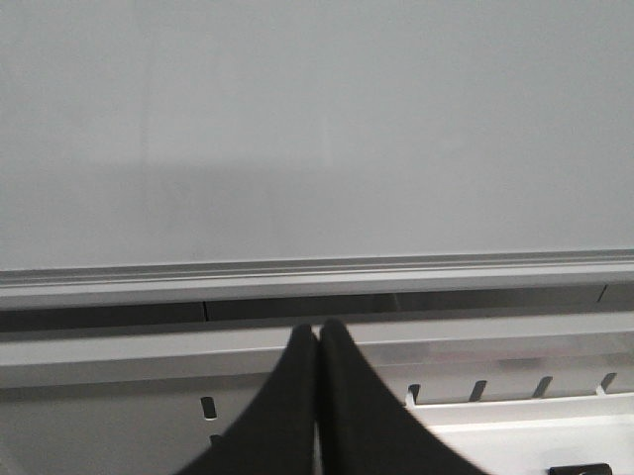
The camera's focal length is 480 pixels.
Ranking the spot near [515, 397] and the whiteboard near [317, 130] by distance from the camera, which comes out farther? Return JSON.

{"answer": "spot near [515, 397]"}

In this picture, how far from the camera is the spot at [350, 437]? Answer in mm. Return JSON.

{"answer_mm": 69}

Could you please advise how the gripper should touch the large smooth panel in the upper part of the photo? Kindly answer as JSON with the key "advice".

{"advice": "Approach slowly and use light contact, so that the smooth surface isn't scratched."}

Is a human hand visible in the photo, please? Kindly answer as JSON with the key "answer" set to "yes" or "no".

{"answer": "no"}

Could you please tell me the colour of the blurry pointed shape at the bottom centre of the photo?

Black

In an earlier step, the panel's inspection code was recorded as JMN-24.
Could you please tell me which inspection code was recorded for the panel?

JMN-24

